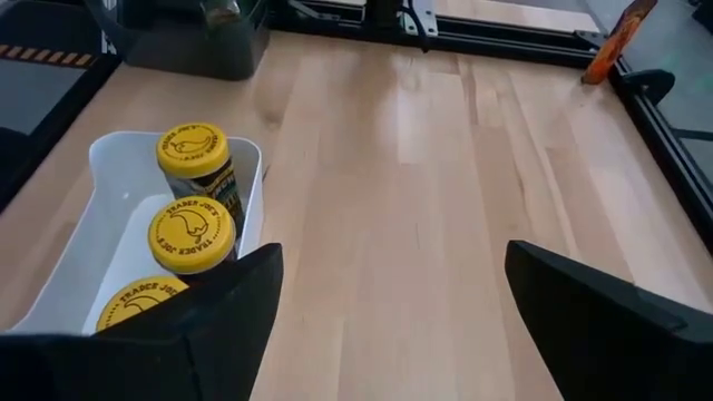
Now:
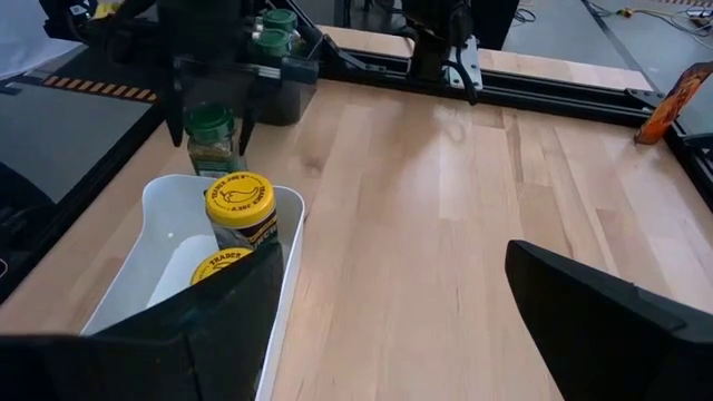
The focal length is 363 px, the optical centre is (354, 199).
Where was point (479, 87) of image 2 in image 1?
[434, 33]
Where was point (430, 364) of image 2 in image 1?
[394, 297]
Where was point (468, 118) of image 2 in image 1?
[424, 66]
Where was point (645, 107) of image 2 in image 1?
[592, 48]
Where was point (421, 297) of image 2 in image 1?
[383, 238]
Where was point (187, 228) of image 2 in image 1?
[143, 188]
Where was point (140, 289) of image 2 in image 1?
[100, 250]
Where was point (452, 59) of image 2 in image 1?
[406, 5]
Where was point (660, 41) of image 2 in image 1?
out of view
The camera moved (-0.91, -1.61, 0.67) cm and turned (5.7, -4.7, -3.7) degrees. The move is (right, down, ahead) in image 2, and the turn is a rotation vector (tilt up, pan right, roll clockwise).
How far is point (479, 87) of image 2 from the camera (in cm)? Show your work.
In image 1: (434, 33)
Lens distortion: small
Without the rotation = (434, 33) rotated by (-5.7, 4.7, 3.7) degrees = (471, 78)
Shift in y = 78 - 87 = -9 px, too small to triangulate
Depth ≈ 55.8 cm
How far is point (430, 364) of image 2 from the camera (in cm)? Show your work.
In image 1: (394, 297)
Lens distortion: small
Without the rotation = (394, 297) rotated by (-5.7, 4.7, 3.7) degrees = (418, 342)
Shift in y = 342 - 364 = -22 px
Pixels from centre = 342 - 199 = 143 px
Depth = (focal length · move down - pixels from centre · move ahead) / shift = (363 · (-1.61) - 143 · 0.67) / (-22) = (-584.43 - 95.81) / (-22) = -680.24 / (-22) = 30.9 cm
